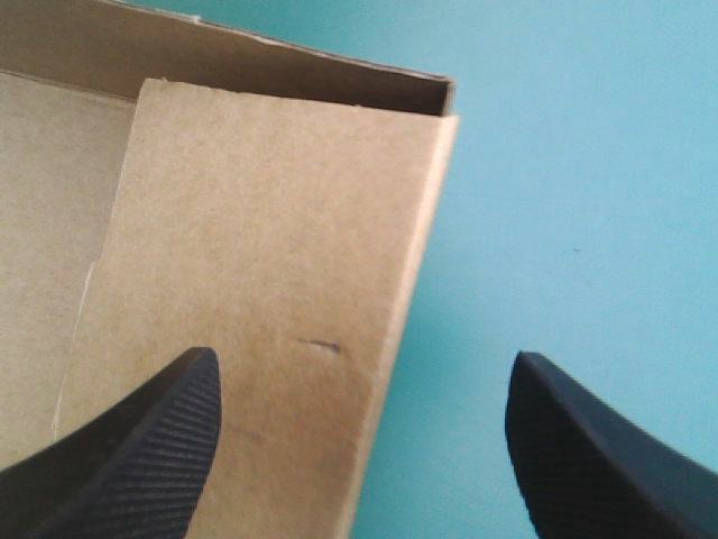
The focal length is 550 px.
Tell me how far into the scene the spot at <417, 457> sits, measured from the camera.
About 24.3 centimetres.
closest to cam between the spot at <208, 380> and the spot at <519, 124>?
The spot at <208, 380>.
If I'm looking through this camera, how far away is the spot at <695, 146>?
About 23.7 centimetres.
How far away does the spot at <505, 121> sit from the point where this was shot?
About 24.1 centimetres.
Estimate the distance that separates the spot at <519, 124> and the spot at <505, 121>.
About 0.6 centimetres.
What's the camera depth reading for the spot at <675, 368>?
About 23.8 centimetres.
